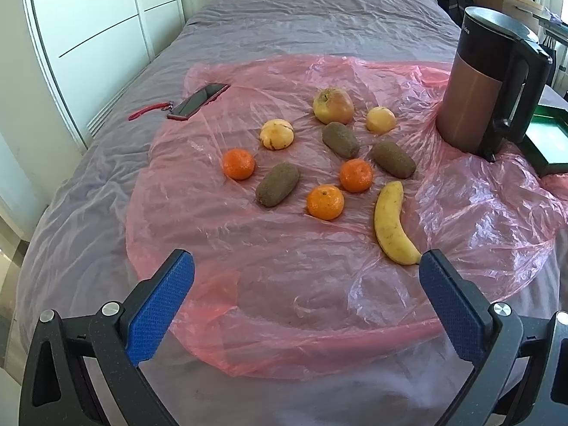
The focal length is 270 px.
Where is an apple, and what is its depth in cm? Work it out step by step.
Location: (333, 106)
Edge pixels: (312, 106), (353, 106)
Apparent size = 353 − 312 = 41 px
Real size ≈ 7.3 cm
Depth = focal length × real size ÷ apparent size = 270 × 7.3 ÷ 41 = 48.1 cm
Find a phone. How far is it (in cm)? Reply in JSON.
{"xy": [198, 95], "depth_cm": 59.7}
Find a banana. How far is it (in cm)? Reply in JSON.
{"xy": [392, 225], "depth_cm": 29.0}
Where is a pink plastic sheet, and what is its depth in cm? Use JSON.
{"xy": [286, 272], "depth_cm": 26.2}
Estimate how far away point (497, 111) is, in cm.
32.6
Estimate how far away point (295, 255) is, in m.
0.278
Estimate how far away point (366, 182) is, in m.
0.344
